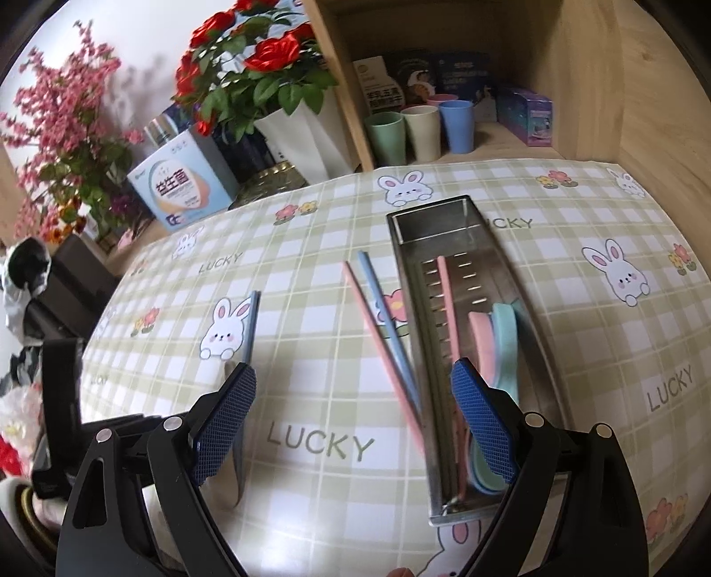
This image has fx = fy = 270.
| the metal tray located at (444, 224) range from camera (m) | 0.292 |
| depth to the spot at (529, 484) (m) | 0.044 |
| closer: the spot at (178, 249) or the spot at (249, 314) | spot at (249, 314) |
